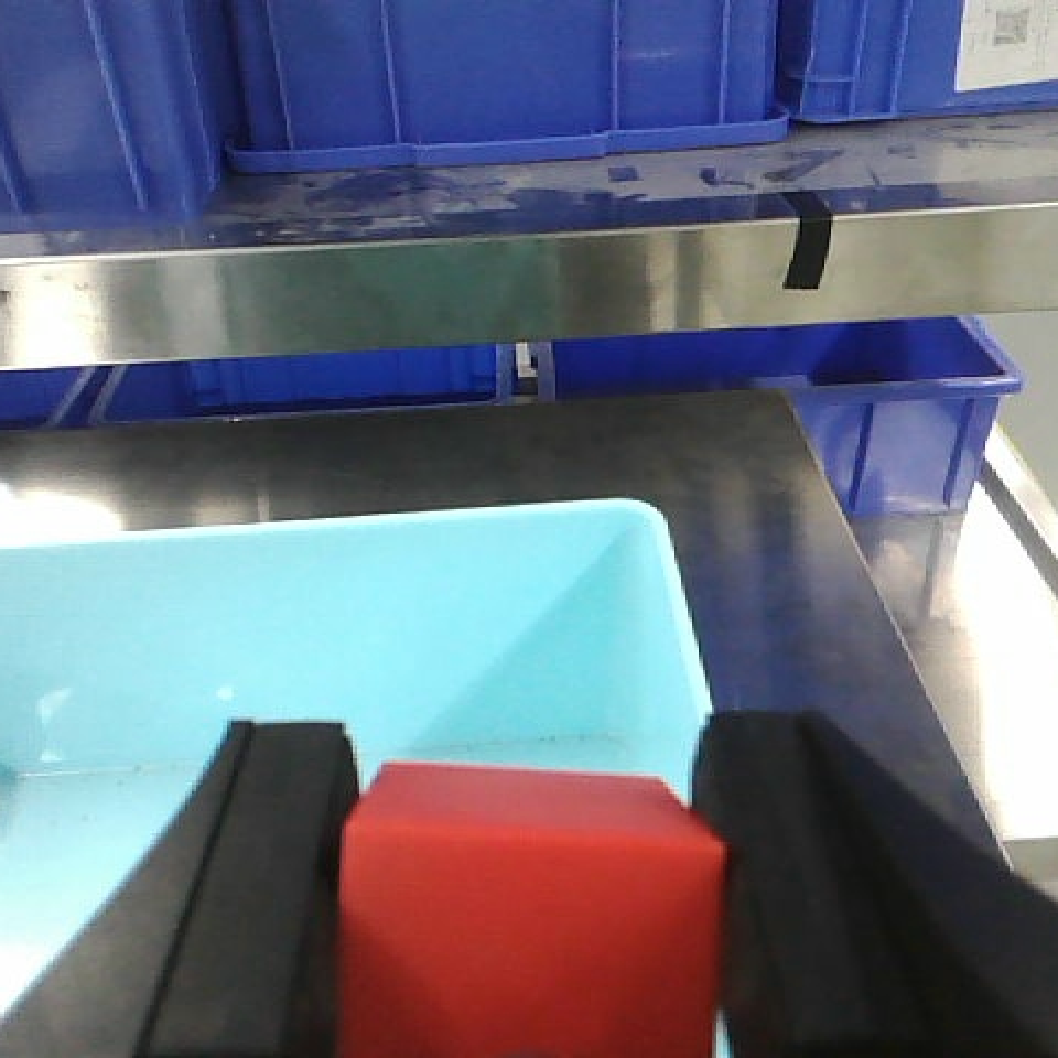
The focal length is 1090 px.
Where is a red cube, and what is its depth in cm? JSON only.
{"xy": [532, 913], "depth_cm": 9.1}
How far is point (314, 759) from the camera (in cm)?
9.8
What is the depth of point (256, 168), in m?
0.691
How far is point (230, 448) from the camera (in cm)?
58.2
